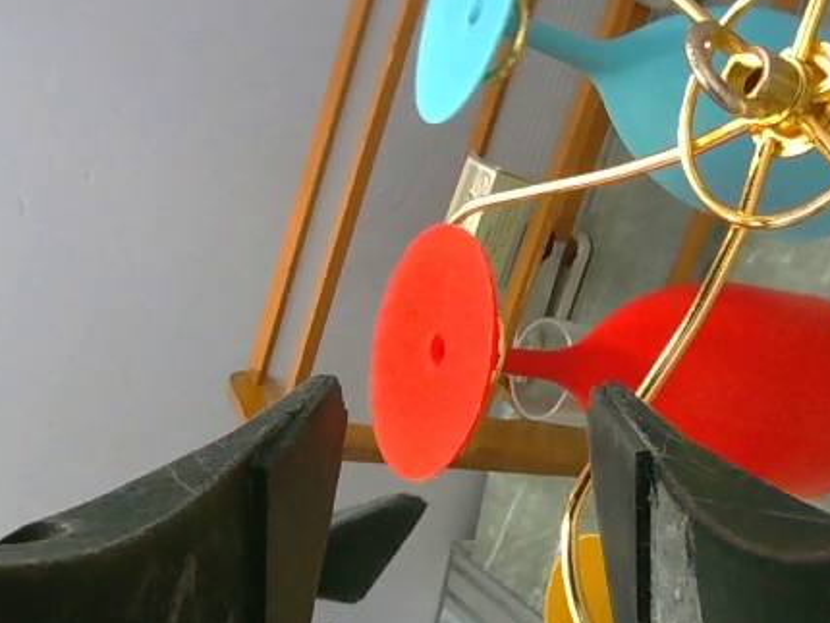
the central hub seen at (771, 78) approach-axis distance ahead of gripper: 5 cm
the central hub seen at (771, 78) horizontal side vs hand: right
